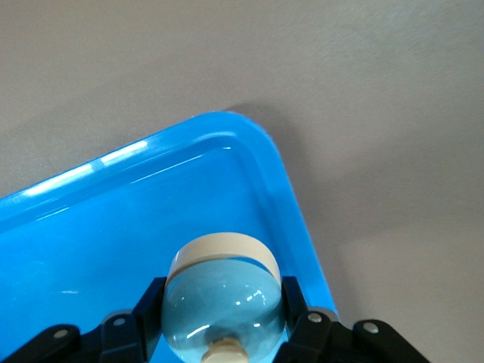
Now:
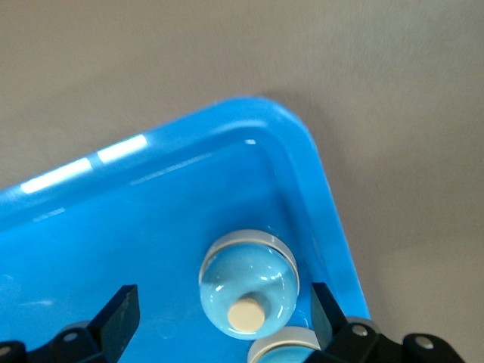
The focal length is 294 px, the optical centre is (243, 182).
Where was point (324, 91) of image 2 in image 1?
[290, 102]
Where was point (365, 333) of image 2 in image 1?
on the gripper
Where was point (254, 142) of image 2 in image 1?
[229, 148]
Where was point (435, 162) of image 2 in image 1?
[389, 163]
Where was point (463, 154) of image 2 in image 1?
[412, 155]
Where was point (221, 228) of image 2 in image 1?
[204, 223]
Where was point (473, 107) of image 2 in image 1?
[418, 114]
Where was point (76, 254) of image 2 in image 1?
[77, 248]
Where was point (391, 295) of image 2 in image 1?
[356, 280]
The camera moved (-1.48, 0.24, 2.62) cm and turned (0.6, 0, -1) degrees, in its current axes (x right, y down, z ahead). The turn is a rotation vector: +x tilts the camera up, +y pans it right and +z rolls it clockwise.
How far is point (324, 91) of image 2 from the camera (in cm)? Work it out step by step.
In image 1: (290, 102)
Lens distortion: small
Without the rotation = (290, 102) rotated by (-0.6, 0, 1) degrees = (291, 106)
Shift in x = 291 - 324 = -33 px
Pixels from centre = 291 - 243 = 48 px
Depth = (focal length * move right - pixels from centre * move ahead) / shift = (294 * (-1.48) - 48 * 2.62) / (-33) = (-435.12 - 125.76) / (-33) = -560.88 / (-33) = 17.0 cm
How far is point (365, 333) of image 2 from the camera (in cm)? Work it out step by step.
In image 1: it moves with the camera, so can't triangulate
Estimated depth ~ 10.2 cm
